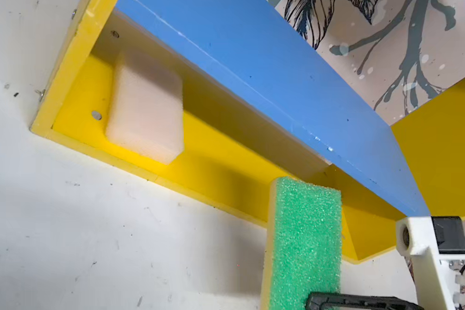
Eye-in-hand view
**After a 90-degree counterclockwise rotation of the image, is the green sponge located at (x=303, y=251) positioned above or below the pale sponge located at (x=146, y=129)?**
Above

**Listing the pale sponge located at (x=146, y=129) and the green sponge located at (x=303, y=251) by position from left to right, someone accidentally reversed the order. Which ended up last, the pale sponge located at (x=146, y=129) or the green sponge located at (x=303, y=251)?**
The pale sponge

